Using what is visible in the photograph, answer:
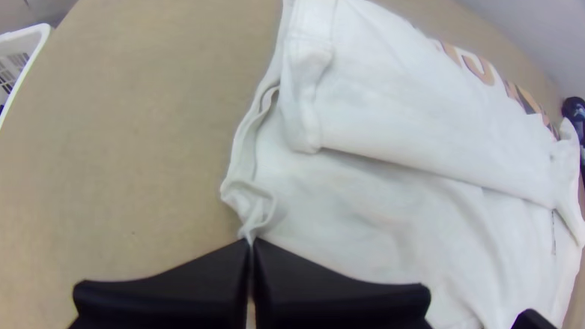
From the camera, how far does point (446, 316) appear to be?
0.139 meters

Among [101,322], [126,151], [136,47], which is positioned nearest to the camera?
[101,322]

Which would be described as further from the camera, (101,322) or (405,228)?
(405,228)

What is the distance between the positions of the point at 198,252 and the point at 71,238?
9.9 cm

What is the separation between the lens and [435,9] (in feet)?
0.975

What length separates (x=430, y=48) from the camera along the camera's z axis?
19.1 centimetres

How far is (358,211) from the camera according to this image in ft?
0.453

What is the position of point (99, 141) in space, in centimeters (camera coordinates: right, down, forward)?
(-14.4, -2.0, 15.5)

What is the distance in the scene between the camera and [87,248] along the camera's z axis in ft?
0.424

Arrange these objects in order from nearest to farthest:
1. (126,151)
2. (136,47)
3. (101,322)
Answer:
1. (101,322)
2. (126,151)
3. (136,47)

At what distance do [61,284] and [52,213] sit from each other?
5.5 centimetres

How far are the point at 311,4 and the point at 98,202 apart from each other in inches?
8.31

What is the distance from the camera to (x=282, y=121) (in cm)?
14.8

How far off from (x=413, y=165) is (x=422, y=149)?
1.4 centimetres

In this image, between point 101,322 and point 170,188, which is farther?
point 170,188

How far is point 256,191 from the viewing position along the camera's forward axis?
0.130 metres

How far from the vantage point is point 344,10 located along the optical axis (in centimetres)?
18.0

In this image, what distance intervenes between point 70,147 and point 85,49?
0.379ft

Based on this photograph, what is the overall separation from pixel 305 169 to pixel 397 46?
0.134 metres

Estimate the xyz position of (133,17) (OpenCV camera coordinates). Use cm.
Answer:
(-15.7, -15.9, 20.1)

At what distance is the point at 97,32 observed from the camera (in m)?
0.189

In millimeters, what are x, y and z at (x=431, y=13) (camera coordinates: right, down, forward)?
(210, -215, 287)

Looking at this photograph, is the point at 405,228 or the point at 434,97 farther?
the point at 434,97
